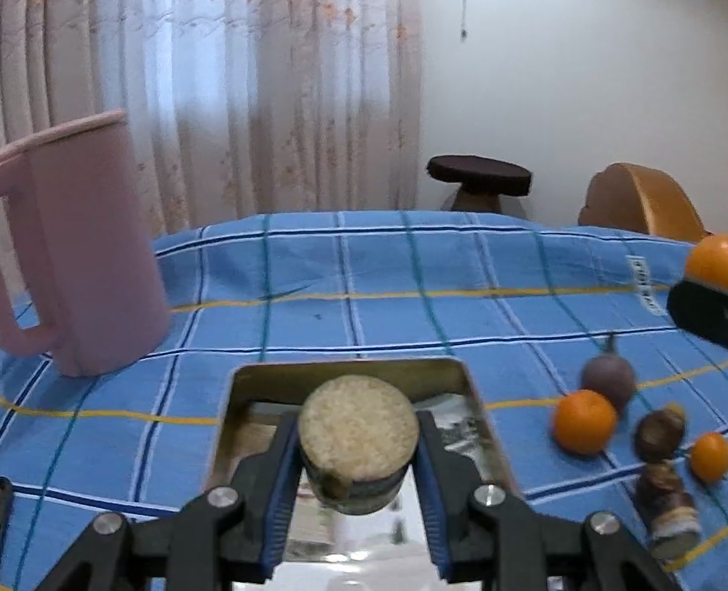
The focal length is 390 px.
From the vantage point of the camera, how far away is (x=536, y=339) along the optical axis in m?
0.339

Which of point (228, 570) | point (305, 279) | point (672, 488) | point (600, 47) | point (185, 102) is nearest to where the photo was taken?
point (228, 570)

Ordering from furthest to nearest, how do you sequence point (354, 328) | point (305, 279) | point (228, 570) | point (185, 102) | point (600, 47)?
point (600, 47), point (185, 102), point (305, 279), point (354, 328), point (228, 570)

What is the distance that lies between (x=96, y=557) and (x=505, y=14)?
109.65 inches

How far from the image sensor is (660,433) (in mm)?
205

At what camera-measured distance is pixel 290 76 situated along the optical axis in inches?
50.33

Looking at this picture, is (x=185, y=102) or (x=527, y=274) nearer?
(x=527, y=274)

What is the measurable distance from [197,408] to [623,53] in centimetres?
278.1

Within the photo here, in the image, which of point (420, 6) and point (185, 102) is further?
point (420, 6)

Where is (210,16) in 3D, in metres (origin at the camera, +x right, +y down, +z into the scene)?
(-0.450, -0.852, 0.889)

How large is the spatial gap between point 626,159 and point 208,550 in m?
2.760

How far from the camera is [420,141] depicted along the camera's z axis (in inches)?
98.34

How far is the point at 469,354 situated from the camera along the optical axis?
0.320 meters

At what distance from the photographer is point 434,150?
8.204 feet

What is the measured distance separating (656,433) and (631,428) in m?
0.031

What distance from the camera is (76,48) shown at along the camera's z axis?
1.862 feet

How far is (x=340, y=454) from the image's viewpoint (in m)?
0.094

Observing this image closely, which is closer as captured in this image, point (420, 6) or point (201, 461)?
point (201, 461)

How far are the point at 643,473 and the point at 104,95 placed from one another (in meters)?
1.150

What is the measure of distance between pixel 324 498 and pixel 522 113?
103.65 inches

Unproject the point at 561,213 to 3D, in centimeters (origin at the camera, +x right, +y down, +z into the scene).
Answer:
(131.9, -56.9, 233.8)

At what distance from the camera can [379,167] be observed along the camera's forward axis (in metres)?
2.092

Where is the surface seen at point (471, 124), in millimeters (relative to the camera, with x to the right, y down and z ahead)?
(707, -1139, 2344)
